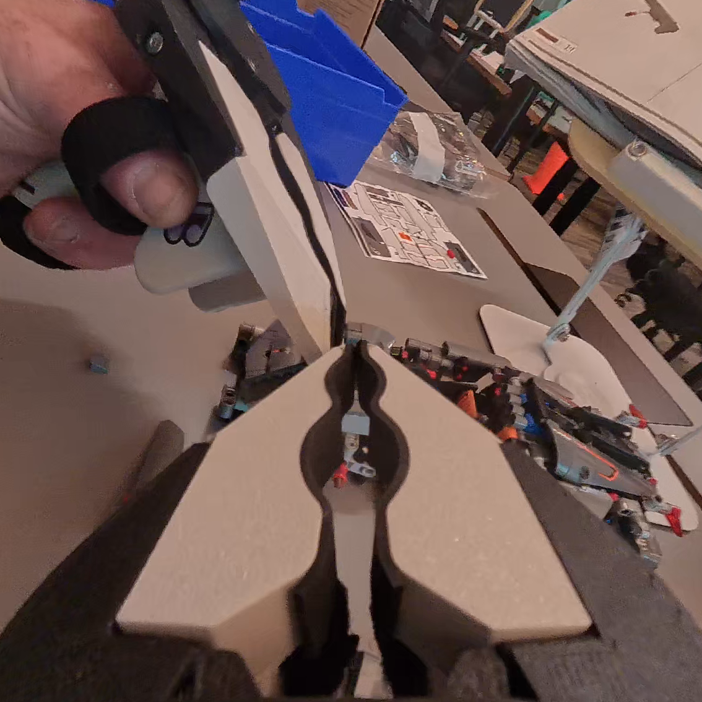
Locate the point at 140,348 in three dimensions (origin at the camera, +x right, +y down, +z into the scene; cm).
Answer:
(-11.4, 0.1, 27.2)

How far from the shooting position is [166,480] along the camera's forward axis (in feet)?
0.277

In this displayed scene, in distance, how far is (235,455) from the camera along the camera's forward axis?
0.090 meters

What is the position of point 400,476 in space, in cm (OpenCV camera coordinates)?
(0.9, 2.3, 8.8)

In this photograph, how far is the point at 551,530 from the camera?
0.075 metres

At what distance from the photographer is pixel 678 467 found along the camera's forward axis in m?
0.450

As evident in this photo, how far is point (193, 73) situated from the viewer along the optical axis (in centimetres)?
14.2

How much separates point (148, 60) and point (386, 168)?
20.07 inches

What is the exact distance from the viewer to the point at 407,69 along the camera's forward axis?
1.162 m

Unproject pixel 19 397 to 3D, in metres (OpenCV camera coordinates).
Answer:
(-0.147, 0.022, 0.222)

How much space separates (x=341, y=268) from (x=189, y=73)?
28.8 cm

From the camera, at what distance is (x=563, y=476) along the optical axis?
0.880 ft

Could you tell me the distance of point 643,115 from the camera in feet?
1.130

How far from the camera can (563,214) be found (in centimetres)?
255.9
